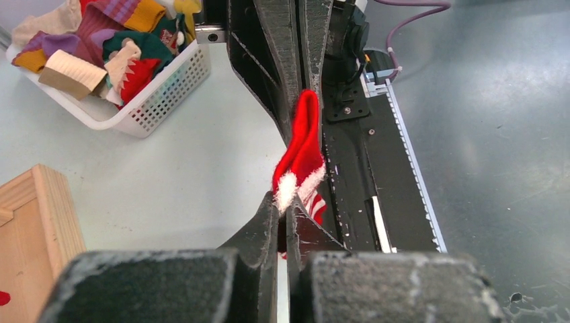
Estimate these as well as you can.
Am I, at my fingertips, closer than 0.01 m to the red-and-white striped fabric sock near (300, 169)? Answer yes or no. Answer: no
